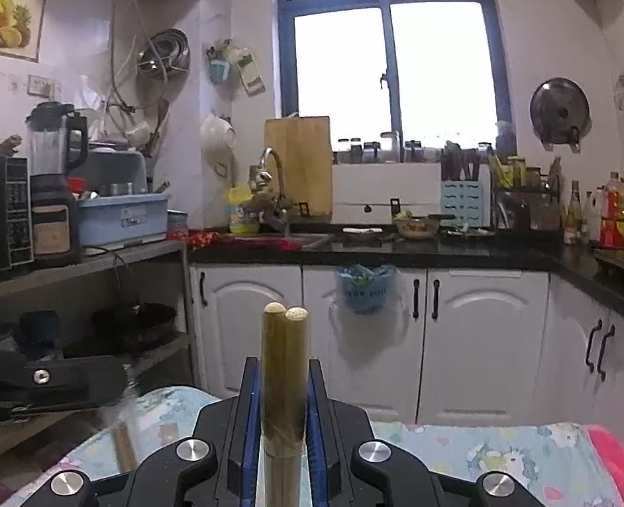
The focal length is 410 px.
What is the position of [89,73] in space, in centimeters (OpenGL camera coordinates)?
(-86.6, 73.1, -133.0)

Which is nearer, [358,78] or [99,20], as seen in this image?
[99,20]

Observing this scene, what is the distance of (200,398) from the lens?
0.656 metres

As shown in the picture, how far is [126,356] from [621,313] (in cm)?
137.1

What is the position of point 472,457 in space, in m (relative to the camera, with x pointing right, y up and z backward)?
(0.225, -0.274, -0.476)

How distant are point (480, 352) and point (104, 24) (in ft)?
6.284

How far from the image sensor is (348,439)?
85 millimetres

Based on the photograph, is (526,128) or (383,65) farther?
(383,65)

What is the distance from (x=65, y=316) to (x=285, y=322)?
1491 millimetres

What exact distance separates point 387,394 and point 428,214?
80.6 cm

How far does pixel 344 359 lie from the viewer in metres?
1.364

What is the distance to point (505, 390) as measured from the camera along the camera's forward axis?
122.0 centimetres

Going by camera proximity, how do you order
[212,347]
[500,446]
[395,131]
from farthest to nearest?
1. [395,131]
2. [212,347]
3. [500,446]

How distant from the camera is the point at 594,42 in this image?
1396mm

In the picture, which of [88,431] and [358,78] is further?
[358,78]

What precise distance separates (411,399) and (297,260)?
2.054 ft

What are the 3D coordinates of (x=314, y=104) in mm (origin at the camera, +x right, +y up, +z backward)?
(20, 752, -1966)

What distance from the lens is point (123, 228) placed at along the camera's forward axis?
1.194 metres

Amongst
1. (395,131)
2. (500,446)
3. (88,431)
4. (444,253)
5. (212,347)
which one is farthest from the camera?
(395,131)

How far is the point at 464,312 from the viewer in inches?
48.38

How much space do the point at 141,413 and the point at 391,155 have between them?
5.173 ft

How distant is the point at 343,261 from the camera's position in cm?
131.9

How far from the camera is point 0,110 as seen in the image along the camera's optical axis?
97.1cm
